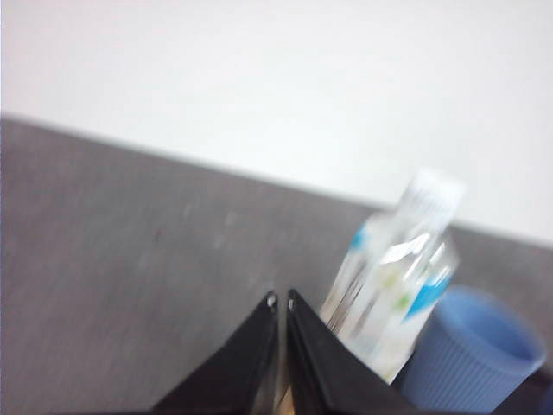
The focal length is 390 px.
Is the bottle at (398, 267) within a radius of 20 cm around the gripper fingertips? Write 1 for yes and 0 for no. 1
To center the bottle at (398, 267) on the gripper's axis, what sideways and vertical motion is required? 6.4 cm right, 3.8 cm down
